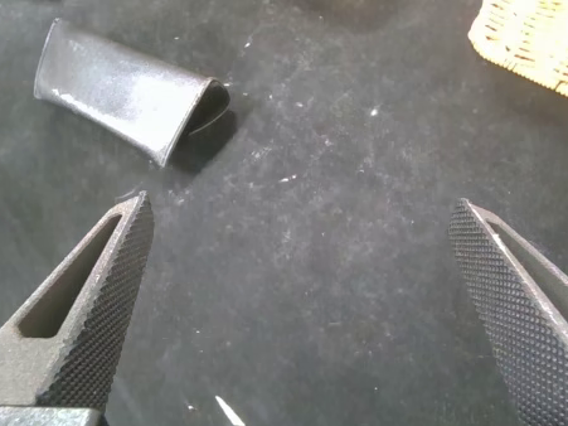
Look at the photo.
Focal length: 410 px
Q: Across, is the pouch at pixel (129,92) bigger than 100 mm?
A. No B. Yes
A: A
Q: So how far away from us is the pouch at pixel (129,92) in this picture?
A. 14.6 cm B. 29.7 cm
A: B
